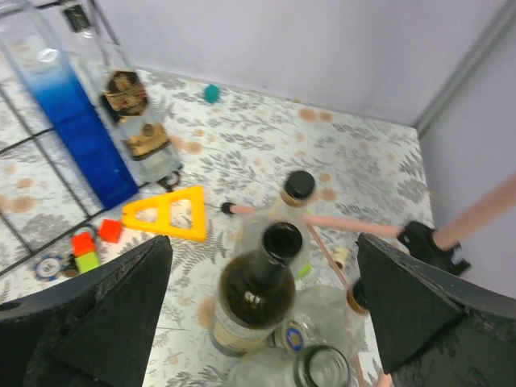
Filling the blank in 'the red block seen at (111, 226) is to the ___ of the bottle seen at (255, 289)', which word makes it false, left or right?
right

In a mirrored, selfie-style preview of this shot, which way from the yellow triangle is the red block seen at (111, 226): right or left?
right

After a 90-degree clockwise rotation of the image, is the green block seen at (85, 260) positioned below or above the bottle seen at (255, 289)?
above

Measuring the yellow triangle's sideways offset from the gripper along the camera's right-to-left axis, is it positive or negative?
positive

If they were matching objects, which would take up fewer pixels in this wrist-camera shot, the yellow triangle or the bottle seen at (255, 289)?
the yellow triangle

